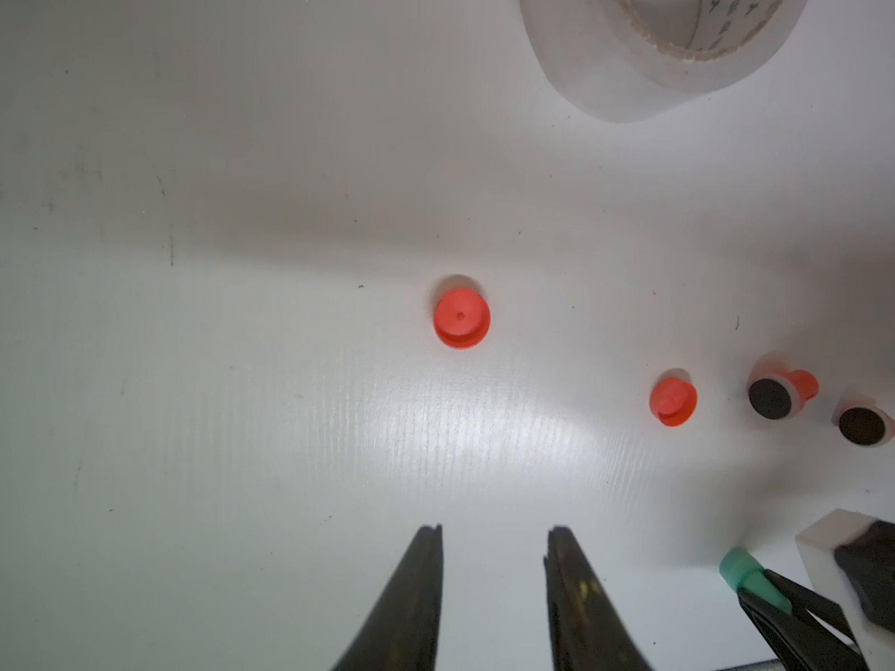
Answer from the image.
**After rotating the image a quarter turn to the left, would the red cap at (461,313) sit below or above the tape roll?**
below

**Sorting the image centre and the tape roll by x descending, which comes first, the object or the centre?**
the object

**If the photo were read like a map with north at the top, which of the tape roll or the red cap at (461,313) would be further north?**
the tape roll

